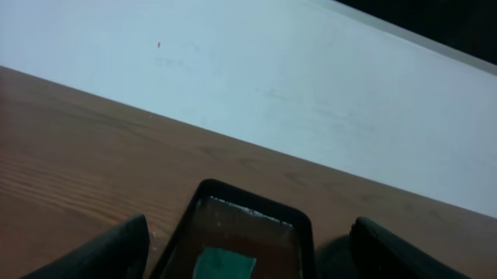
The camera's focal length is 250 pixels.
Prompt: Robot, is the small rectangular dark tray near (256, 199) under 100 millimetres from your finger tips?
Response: No.

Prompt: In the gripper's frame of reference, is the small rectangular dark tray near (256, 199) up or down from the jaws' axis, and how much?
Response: 194 millimetres down.

